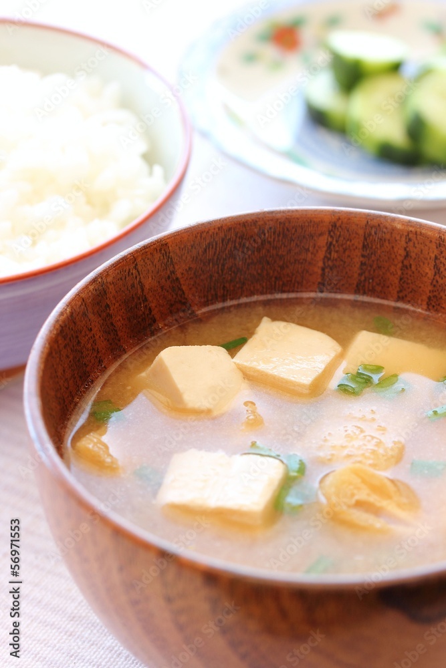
Say the depth of the green cucumber slice at pixel (x=382, y=117).
36.2 centimeters
